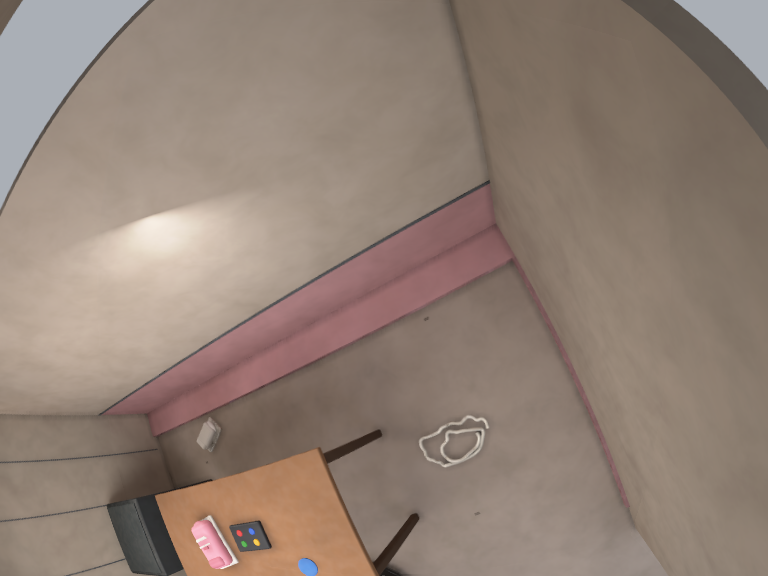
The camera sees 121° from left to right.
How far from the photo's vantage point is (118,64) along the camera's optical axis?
48.6 centimetres

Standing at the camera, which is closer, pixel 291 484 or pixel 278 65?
pixel 278 65

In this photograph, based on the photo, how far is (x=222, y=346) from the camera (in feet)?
6.749

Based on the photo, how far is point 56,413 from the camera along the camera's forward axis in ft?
6.090

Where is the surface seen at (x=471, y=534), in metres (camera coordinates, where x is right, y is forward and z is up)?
(0.517, 1.775, -1.458)

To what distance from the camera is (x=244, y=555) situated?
4.527ft

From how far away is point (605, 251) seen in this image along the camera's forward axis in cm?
69.0

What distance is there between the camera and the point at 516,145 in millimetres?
911

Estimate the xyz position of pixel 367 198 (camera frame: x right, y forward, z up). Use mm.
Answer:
(-61, 1323, 331)

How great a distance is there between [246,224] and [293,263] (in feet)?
1.311

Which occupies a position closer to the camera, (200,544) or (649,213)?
(649,213)

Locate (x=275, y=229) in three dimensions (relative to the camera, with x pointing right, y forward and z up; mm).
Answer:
(-389, 1257, 210)

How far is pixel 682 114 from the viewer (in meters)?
0.266

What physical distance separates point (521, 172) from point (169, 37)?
98.3cm

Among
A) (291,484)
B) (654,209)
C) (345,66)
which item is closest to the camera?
(654,209)

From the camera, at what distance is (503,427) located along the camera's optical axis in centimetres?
186.5

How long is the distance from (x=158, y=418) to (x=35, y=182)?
2.808 metres

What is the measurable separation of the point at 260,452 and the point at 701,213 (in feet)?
8.899

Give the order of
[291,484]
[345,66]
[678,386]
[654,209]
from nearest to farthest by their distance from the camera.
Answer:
1. [654,209]
2. [678,386]
3. [345,66]
4. [291,484]

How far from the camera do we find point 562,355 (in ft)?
5.989

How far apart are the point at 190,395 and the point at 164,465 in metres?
0.854

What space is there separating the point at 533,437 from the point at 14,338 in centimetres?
261.6

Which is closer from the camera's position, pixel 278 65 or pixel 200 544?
pixel 278 65
